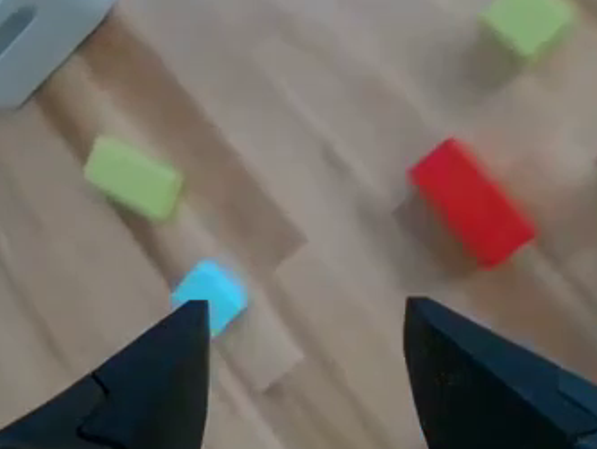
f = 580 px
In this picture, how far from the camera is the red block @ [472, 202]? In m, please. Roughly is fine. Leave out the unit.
0.29
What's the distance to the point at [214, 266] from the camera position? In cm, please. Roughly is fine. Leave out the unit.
34
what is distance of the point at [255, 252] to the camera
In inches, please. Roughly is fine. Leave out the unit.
14
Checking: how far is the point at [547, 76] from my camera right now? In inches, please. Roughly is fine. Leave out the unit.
12
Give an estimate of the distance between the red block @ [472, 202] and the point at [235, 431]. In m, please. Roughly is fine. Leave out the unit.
0.19
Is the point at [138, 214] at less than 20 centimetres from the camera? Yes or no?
No
